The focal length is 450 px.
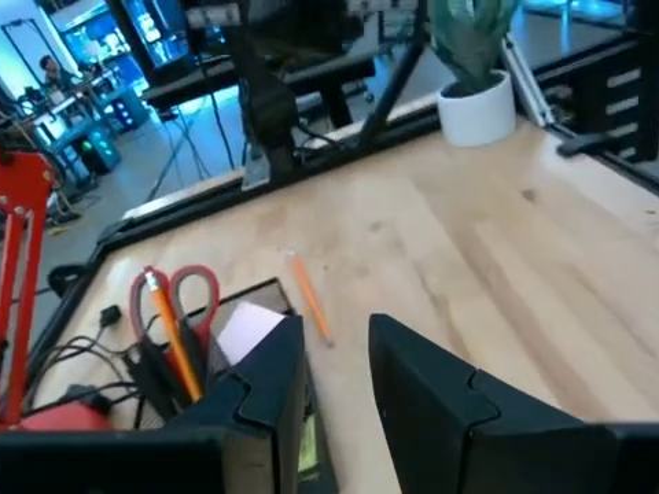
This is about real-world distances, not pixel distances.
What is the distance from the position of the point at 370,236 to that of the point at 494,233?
5.53 inches

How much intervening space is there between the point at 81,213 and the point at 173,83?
122.35 inches

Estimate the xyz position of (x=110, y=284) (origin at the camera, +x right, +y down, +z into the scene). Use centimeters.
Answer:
(-34.6, 6.0, 67.1)

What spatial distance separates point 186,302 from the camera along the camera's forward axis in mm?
559

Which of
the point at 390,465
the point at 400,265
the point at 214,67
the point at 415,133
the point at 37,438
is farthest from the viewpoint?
the point at 214,67

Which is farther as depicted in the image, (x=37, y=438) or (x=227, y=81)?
(x=227, y=81)

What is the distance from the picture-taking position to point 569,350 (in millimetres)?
337

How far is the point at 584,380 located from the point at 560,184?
26.0 cm

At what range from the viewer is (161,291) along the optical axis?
0.32 metres

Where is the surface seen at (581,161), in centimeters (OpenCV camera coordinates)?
(28.4, -9.7, 52.9)

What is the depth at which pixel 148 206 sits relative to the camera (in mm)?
854

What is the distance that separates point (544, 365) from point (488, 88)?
433 millimetres

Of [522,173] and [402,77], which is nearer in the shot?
[522,173]

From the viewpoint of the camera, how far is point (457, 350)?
36.7 cm

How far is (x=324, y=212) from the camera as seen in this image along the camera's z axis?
0.63 m

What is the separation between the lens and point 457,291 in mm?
423

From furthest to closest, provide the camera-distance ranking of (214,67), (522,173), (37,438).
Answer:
(214,67)
(522,173)
(37,438)

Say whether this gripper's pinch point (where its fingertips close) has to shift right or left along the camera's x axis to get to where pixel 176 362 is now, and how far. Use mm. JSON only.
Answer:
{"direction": "left", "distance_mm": 111}

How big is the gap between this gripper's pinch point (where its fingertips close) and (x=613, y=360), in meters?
0.29

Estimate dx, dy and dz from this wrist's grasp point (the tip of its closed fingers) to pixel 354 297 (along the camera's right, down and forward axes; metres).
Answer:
(0.025, 0.031, 0.352)

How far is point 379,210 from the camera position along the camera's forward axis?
1.920 feet

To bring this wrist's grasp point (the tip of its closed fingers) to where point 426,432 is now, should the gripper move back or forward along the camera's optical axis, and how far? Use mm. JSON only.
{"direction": "back", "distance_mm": 38}

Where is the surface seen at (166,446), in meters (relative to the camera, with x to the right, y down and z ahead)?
(-0.013, 0.016, 0.033)

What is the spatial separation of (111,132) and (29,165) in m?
4.97

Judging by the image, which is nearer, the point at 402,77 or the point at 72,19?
the point at 402,77

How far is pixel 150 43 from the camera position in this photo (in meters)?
1.26

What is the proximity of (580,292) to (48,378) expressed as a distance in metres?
0.58
